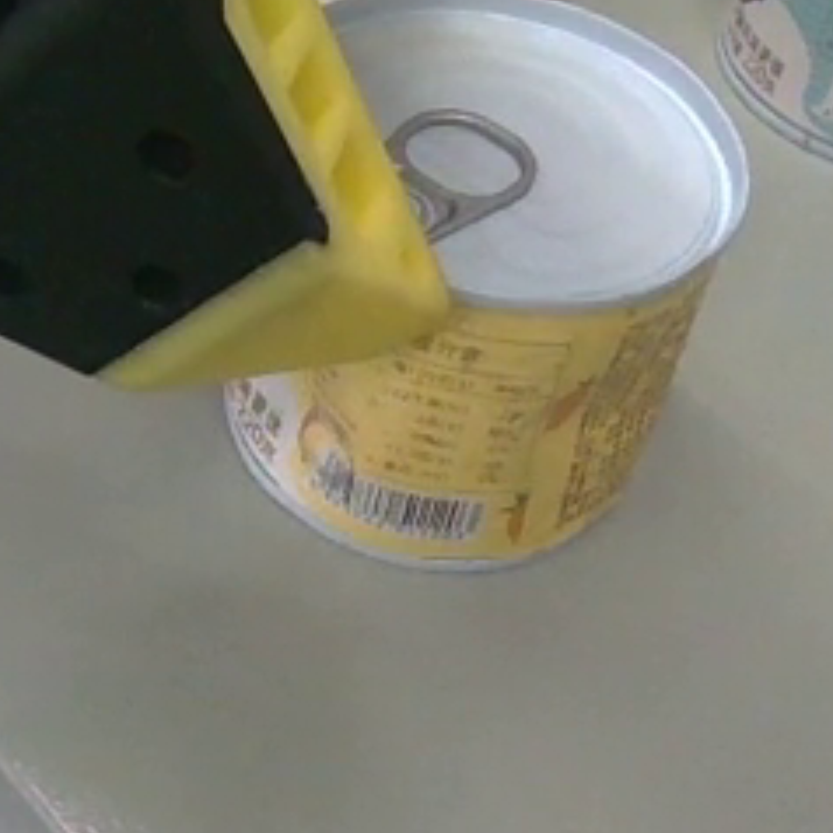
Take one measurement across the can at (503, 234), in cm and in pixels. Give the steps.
Physical size ≈ 9.5 cm
Opposite edges: (414, 564), (567, 3)
Size in the image = √((567 - 414)² + (564 - 3)²) = 581 px
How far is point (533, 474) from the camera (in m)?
0.209
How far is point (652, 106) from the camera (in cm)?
21.5
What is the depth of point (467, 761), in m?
0.203
